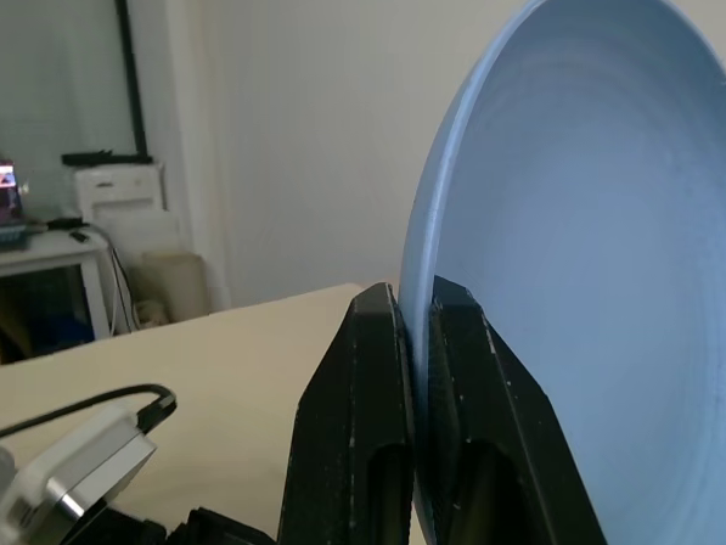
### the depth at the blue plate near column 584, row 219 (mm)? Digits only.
144

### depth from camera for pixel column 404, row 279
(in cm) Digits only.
8.1

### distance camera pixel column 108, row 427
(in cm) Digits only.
17.6

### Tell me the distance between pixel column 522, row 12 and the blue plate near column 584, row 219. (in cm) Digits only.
6.7

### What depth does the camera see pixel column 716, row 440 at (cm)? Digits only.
16.6

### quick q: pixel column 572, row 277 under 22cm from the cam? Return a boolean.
true

